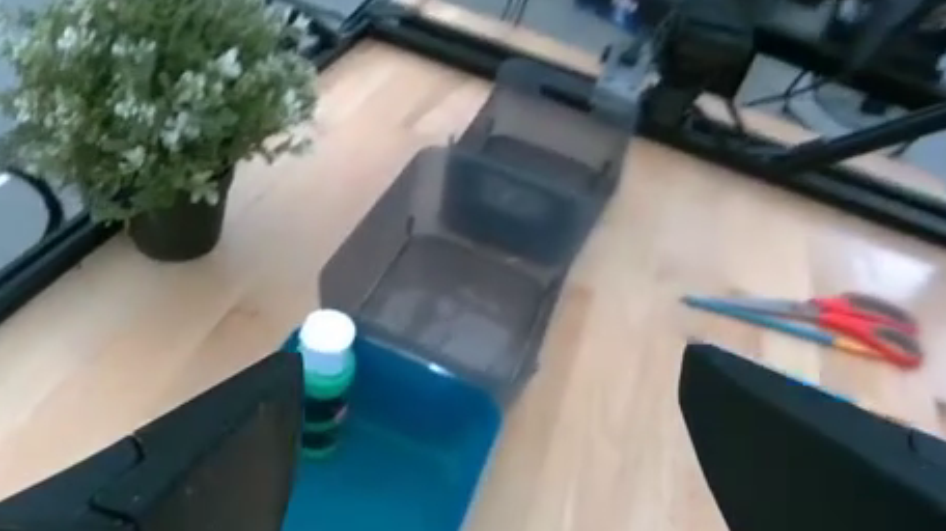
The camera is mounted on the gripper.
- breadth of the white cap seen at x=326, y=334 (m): 0.027
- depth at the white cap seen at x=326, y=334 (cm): 33.7
